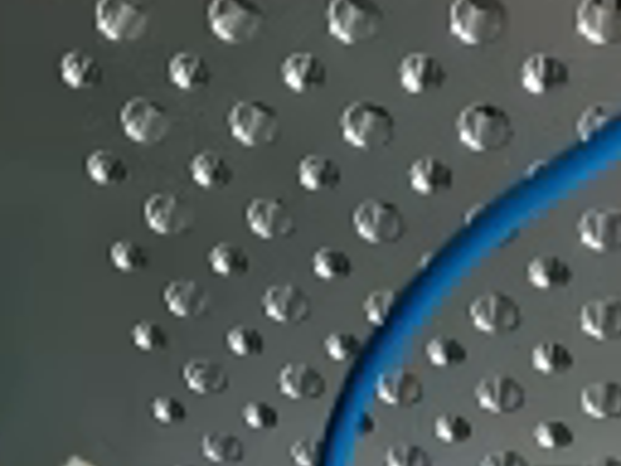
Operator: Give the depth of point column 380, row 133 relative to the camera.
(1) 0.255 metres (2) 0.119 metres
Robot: (1)
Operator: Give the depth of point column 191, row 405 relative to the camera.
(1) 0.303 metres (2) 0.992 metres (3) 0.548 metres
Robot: (1)
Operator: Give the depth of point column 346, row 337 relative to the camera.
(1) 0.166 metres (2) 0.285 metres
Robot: (2)
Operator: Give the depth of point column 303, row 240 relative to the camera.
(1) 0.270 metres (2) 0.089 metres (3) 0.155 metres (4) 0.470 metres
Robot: (1)
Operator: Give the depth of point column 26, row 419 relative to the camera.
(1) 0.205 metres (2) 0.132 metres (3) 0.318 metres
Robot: (3)
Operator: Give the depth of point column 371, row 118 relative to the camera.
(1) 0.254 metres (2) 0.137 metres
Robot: (1)
